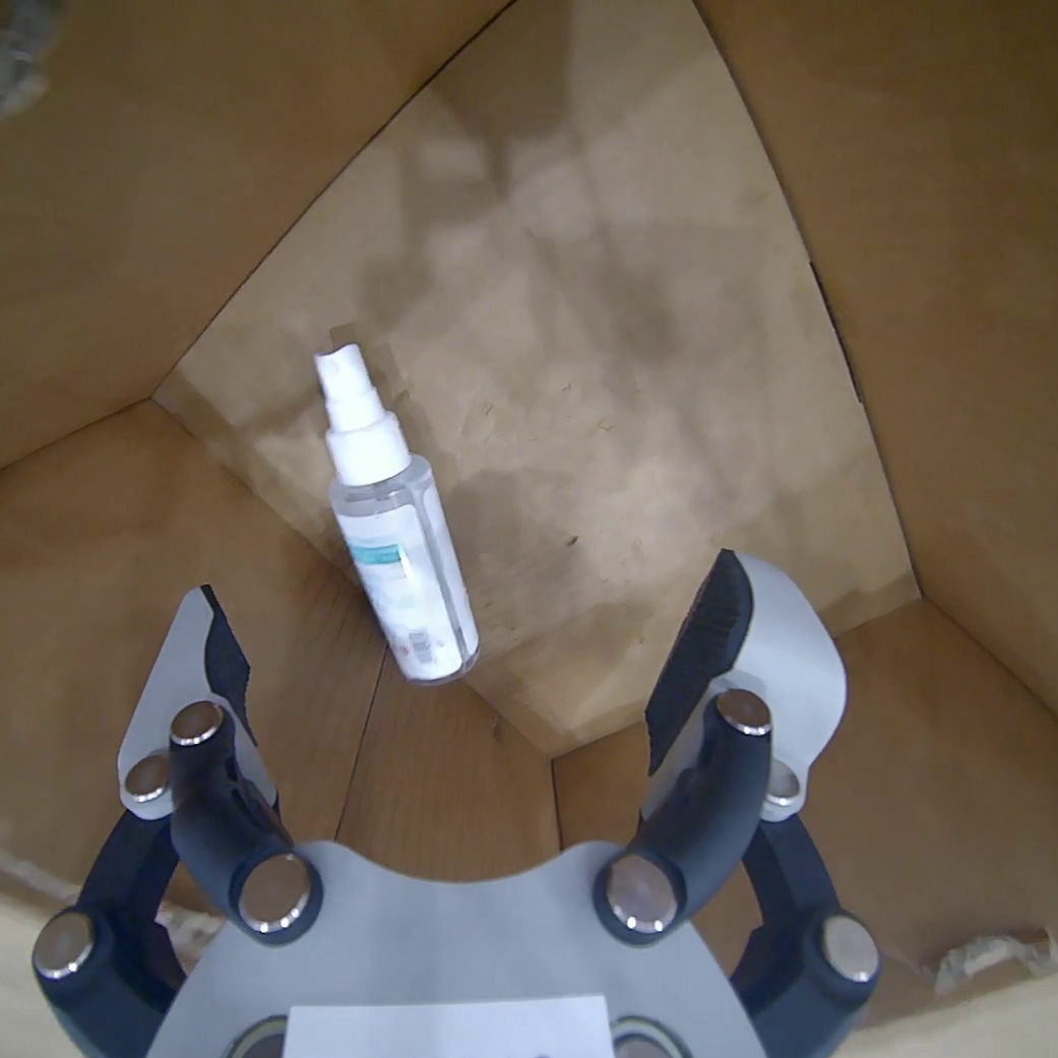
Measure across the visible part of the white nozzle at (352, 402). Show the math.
Physical span ≈ 4.6 cm
Edges: (334, 351), (379, 480)
Span in the image = √((379 − 334)² + (480 − 351)²) = 137 px
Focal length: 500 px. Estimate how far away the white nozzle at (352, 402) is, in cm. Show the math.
Distance = focal length × physical span ÷ span in the image = 500 × 4.6 ÷ 137 = 16.8 cm
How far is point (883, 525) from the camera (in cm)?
21.5
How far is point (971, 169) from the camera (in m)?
0.082
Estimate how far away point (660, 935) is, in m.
0.056
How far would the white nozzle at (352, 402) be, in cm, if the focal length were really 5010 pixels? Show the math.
Distance = focal length × physical span ÷ span in the image = 5010 × 4.6 ÷ 137 = 168.2 cm
